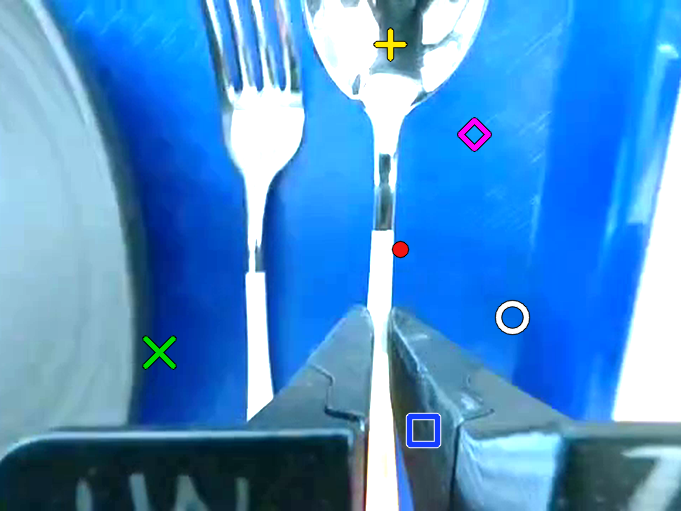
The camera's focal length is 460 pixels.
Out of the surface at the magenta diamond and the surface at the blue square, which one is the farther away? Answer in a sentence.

Of the surface at the magenta diamond and the surface at the blue square, the one with the larger depth is the surface at the magenta diamond.

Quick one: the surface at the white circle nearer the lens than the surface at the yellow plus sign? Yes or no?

no

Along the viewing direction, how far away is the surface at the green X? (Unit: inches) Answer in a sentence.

Measured from the camera, the surface at the green X is 6 in away.

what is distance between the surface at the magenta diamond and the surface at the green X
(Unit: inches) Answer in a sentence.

The surface at the green X lies at a distance from the surface at the magenta diamond of about 5 in.

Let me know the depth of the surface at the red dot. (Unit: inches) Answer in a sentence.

Seen from the camera, the surface at the red dot lies at a depth of 5 in.

